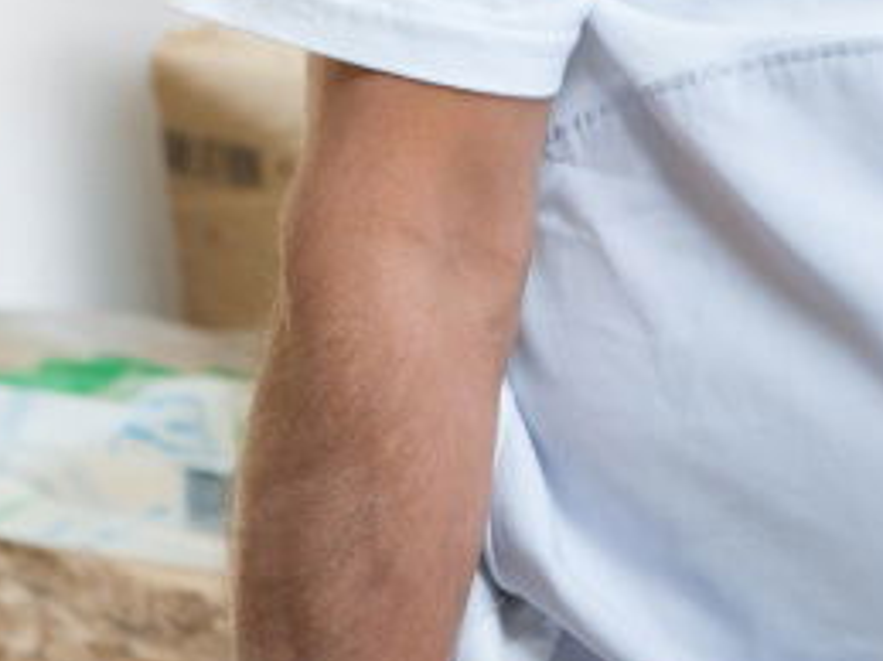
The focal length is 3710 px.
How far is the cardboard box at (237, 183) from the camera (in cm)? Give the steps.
Opposite edges: (231, 32), (212, 335)
Physical span ≈ 28.9 cm
Span in the image = √((231 - 212)² + (335 - 32)²) = 304 px
Depth = focal length × physical span / span in the image = 3710 × 28.9 / 304 = 352.7 cm
